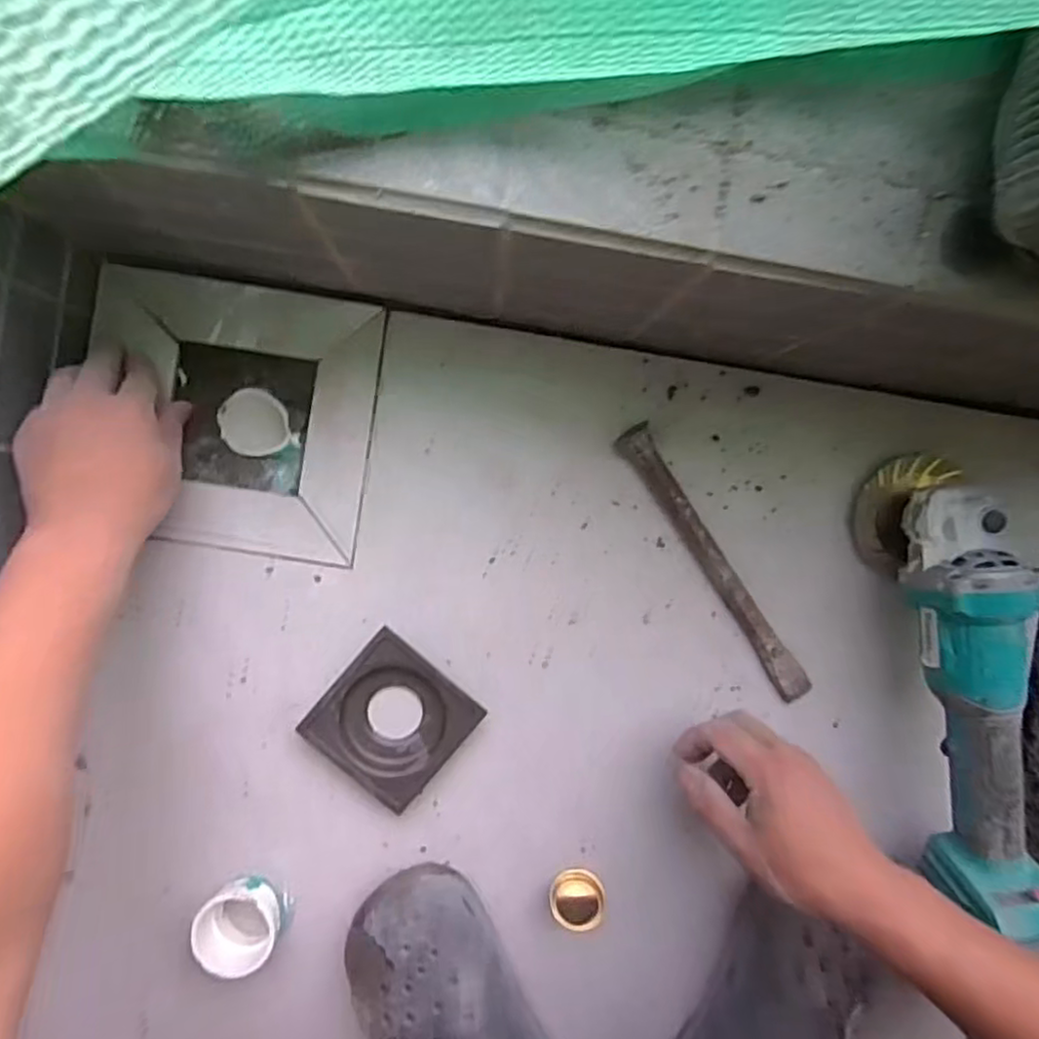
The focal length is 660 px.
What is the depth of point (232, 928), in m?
0.454
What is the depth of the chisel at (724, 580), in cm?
50.2
